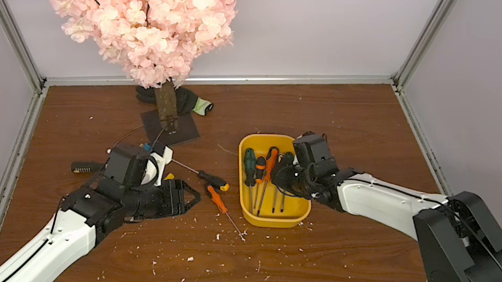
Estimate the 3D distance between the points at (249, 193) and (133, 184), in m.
0.41
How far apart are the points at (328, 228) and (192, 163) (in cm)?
37.9
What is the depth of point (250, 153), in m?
1.02
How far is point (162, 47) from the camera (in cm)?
65.9
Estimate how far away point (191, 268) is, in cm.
86.1
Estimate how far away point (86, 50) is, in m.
0.74
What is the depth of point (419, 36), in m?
1.12
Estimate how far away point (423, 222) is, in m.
0.47
